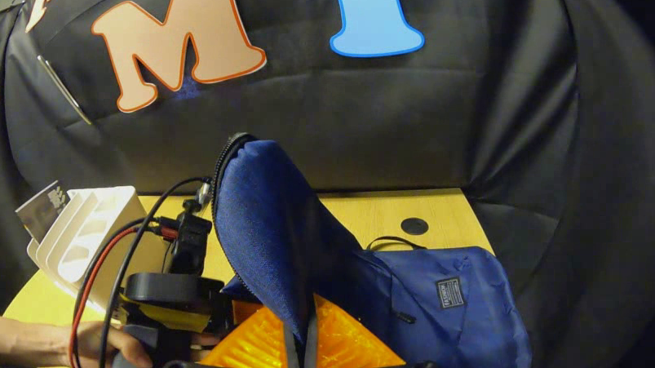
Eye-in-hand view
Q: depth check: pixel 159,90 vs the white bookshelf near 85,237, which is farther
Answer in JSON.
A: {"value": "pixel 159,90"}
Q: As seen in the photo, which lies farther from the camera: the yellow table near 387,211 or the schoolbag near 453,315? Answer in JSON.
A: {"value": "yellow table"}
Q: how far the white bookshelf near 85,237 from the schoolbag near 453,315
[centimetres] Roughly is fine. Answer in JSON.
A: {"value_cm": 51}
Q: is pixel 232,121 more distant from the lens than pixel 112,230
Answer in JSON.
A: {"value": true}
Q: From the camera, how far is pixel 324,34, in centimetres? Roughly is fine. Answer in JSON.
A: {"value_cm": 38}
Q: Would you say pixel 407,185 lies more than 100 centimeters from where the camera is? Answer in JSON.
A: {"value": false}
